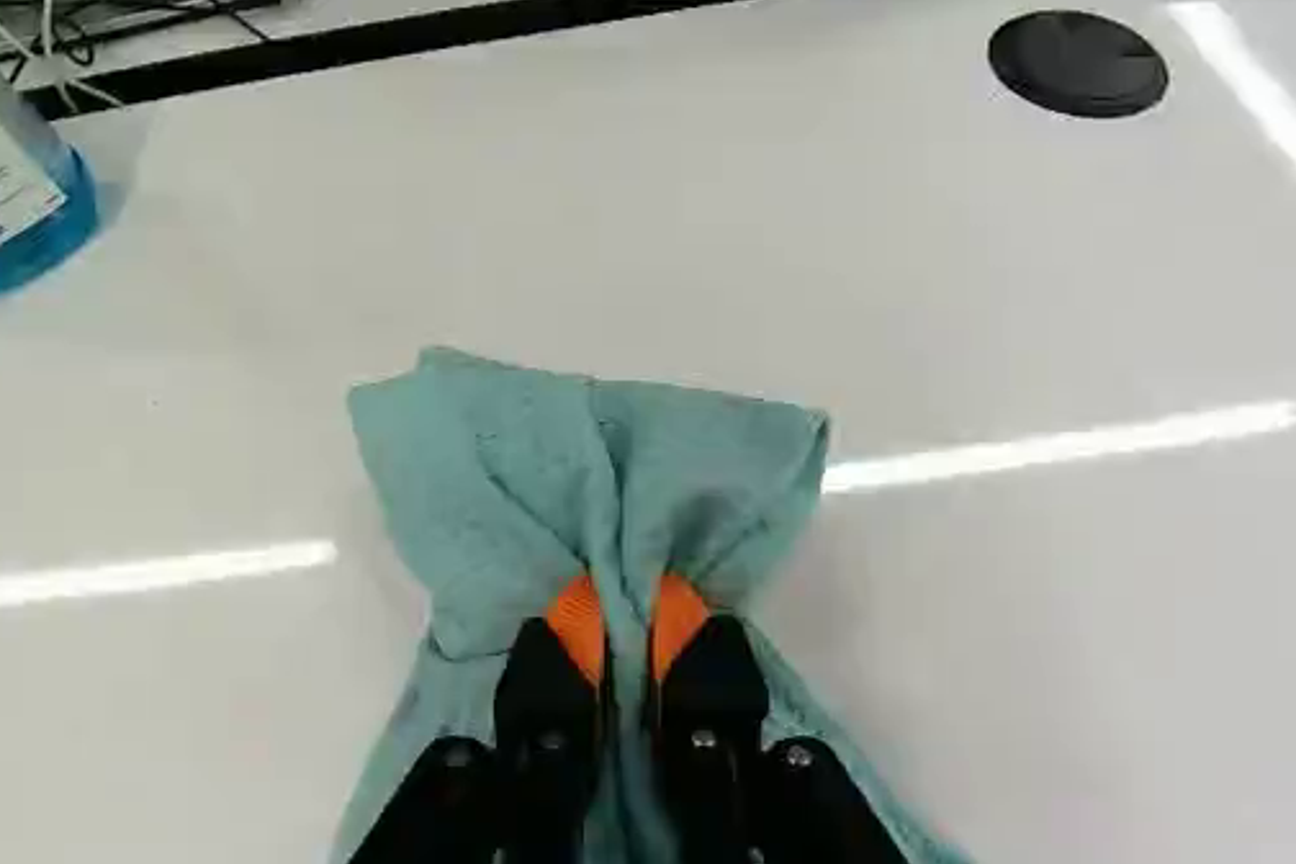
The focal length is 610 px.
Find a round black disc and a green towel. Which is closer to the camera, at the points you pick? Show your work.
Round black disc: at (1076, 63), depth ≈ 31.4 cm
Green towel: at (523, 479), depth ≈ 17.0 cm
Comparison: 17.0 < 31.4
Answer: green towel
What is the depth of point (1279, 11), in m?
0.33
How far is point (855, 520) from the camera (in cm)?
22.1
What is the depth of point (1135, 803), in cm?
18.0
